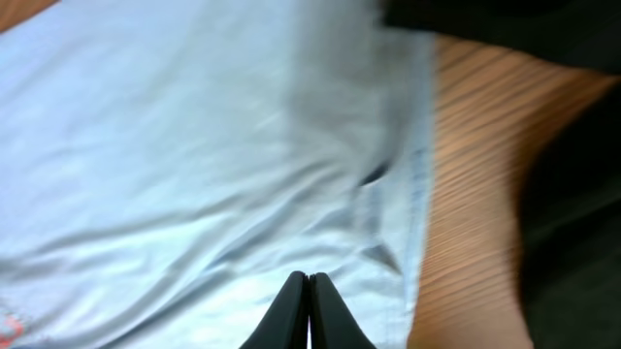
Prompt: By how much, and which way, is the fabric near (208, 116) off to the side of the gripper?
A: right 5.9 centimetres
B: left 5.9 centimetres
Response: B: left 5.9 centimetres

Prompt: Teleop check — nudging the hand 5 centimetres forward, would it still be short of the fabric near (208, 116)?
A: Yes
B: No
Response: A: Yes

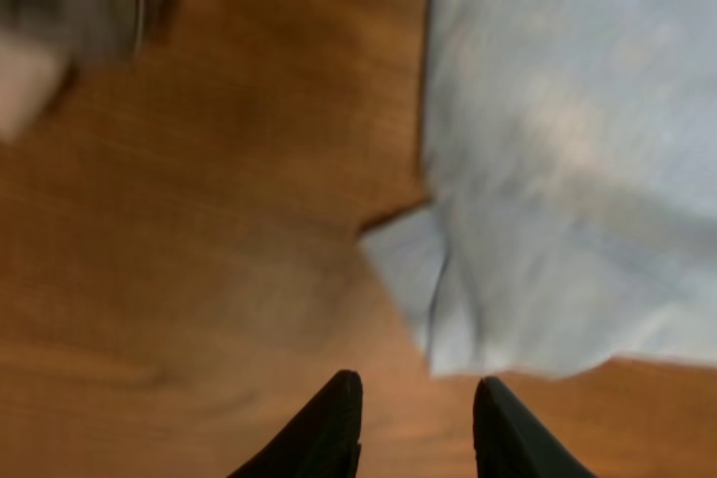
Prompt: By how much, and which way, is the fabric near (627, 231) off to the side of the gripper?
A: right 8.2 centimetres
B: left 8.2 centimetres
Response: A: right 8.2 centimetres

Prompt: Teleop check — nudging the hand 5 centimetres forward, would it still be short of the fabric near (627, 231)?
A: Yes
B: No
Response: A: Yes

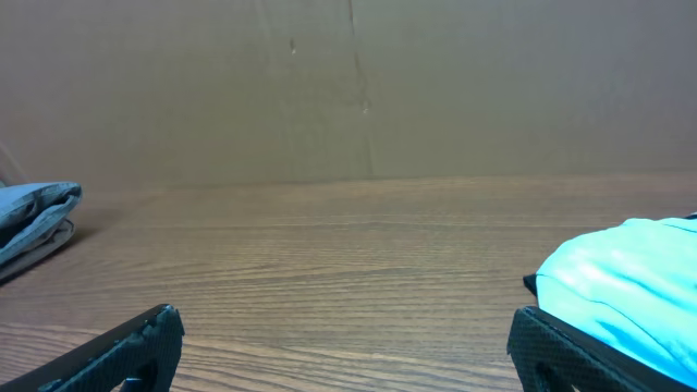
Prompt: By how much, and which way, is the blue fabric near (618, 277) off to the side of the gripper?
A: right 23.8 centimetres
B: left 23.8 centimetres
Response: A: right 23.8 centimetres

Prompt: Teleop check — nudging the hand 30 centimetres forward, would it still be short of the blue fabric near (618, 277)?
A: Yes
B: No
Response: B: No

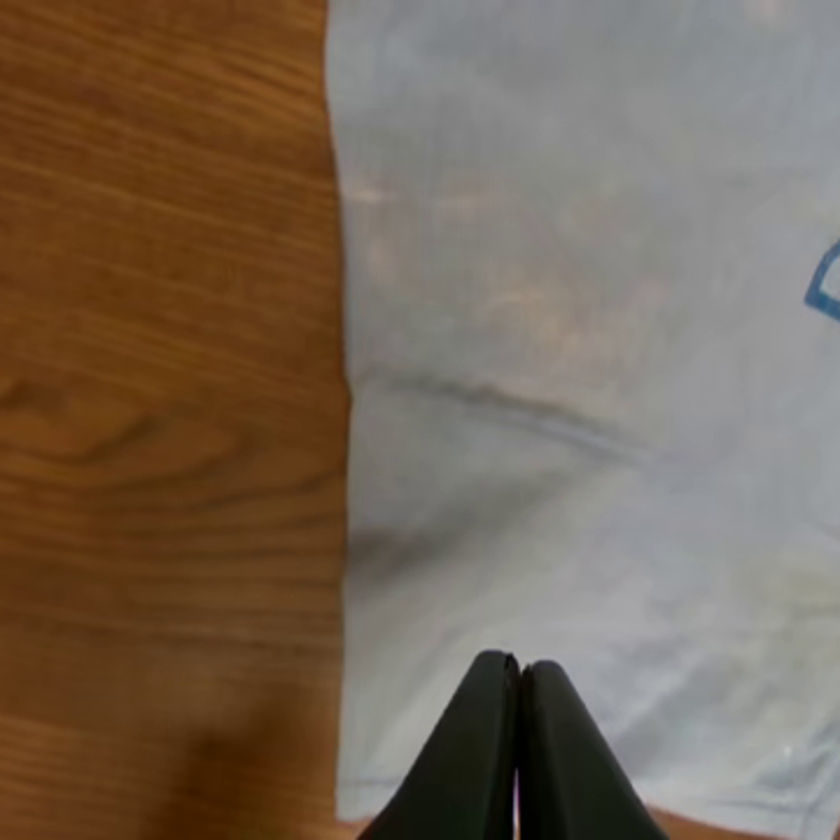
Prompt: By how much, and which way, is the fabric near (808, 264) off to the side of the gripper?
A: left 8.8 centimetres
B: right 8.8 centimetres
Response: B: right 8.8 centimetres

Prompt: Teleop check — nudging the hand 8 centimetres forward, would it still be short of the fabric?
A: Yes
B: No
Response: A: Yes

